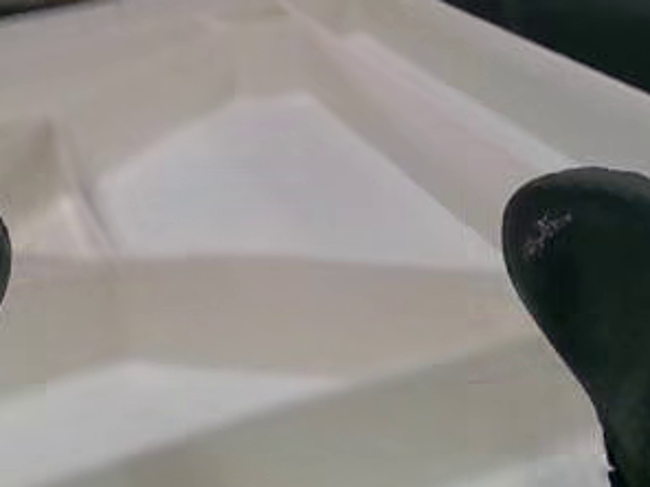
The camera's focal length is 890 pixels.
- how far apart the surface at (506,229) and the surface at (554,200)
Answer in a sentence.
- The vector from the surface at (506,229) to the surface at (554,200) has a length of 1.0 centimetres.
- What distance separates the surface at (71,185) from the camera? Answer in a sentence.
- From the viewpoint of this photo, the surface at (71,185) is 28.6 centimetres away.
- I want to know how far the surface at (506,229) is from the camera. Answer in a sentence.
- The surface at (506,229) is at a depth of 10.9 centimetres.
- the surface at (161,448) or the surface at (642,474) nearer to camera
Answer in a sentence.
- Of the surface at (161,448) and the surface at (642,474), nearest the camera position is the surface at (642,474).
